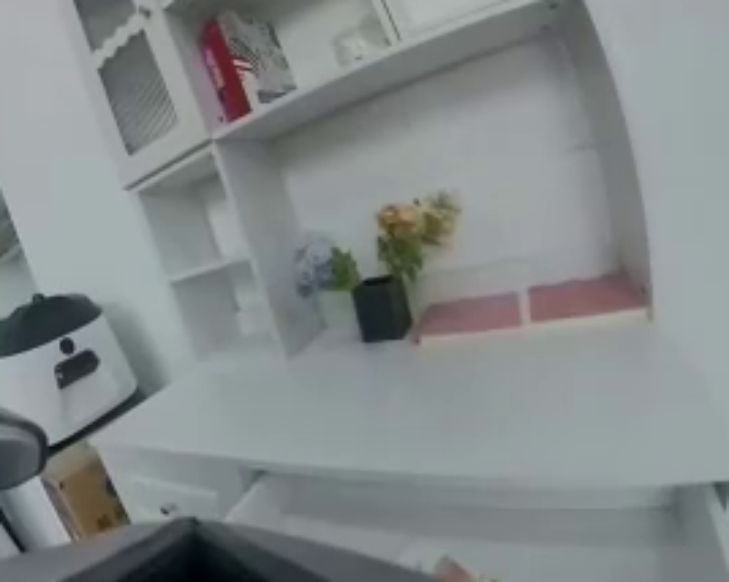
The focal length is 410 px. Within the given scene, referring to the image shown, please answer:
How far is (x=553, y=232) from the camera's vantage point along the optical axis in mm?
907

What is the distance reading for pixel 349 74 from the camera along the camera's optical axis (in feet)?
2.304

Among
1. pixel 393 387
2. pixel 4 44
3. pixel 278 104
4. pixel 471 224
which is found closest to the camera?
pixel 393 387

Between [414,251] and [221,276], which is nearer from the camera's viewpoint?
[414,251]

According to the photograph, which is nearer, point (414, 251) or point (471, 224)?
point (414, 251)

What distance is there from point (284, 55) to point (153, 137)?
37.8 cm

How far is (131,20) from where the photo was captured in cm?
73.7

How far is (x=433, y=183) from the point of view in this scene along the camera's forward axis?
0.950 m

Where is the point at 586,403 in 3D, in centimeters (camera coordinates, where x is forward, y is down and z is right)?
(51.0, 13.1, 27.9)

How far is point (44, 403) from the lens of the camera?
0.870 m

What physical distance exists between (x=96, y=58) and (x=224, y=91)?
0.353 metres

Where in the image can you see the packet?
[461, 577]

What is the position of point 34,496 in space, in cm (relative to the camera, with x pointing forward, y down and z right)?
(80.7, 59.3, -89.0)

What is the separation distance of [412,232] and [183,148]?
0.507 meters

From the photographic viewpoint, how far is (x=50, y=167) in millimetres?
1258

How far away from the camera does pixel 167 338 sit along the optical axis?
1.312m

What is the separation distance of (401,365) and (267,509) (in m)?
0.339

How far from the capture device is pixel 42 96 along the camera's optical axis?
1161 millimetres
